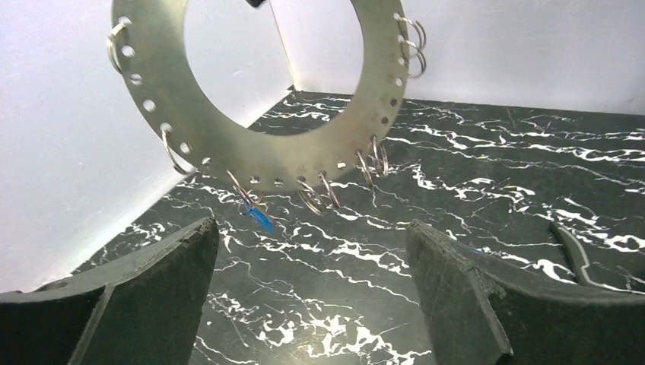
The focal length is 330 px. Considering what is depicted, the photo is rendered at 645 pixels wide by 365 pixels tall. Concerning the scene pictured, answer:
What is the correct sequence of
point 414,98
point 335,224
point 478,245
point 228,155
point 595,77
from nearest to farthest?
1. point 228,155
2. point 478,245
3. point 335,224
4. point 595,77
5. point 414,98

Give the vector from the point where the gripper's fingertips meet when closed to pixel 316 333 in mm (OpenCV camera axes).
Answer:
(2, 142, 204)

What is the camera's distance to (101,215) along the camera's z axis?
1.871 feet

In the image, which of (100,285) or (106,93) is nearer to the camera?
(100,285)

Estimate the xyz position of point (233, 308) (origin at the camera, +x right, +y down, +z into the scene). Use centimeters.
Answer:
(-10.1, 15.0, 40.0)

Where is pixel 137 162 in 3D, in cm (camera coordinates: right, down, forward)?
(-33.0, -4.3, 60.3)

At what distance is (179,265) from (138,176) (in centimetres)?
58.0

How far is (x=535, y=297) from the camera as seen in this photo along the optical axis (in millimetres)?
63

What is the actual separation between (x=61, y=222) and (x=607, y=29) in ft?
2.917

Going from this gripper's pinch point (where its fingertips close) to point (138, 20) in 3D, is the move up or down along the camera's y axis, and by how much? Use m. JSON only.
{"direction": "up", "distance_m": 0.085}

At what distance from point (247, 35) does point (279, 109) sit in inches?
7.00

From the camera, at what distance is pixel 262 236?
1.585 feet

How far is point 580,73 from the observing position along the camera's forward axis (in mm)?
526

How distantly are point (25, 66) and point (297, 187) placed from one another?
0.521 meters

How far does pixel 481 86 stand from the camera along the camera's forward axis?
0.619 m

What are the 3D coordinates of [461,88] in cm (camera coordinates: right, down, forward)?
(28.3, -19.0, 64.0)

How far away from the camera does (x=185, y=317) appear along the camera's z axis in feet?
0.368

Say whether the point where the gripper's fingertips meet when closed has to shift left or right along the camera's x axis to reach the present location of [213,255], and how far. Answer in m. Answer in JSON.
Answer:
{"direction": "left", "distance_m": 0.042}

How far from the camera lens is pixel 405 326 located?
1.103ft

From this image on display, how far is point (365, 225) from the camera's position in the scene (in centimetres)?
45.3

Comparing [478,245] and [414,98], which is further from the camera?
[414,98]

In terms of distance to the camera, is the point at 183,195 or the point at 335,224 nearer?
the point at 335,224

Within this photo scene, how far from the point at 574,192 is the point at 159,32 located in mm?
487

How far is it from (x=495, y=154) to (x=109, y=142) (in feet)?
2.075

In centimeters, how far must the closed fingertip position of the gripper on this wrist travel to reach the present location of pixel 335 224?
32.2

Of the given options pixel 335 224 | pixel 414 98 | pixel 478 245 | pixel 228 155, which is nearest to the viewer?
pixel 228 155

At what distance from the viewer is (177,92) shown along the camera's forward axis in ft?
0.461
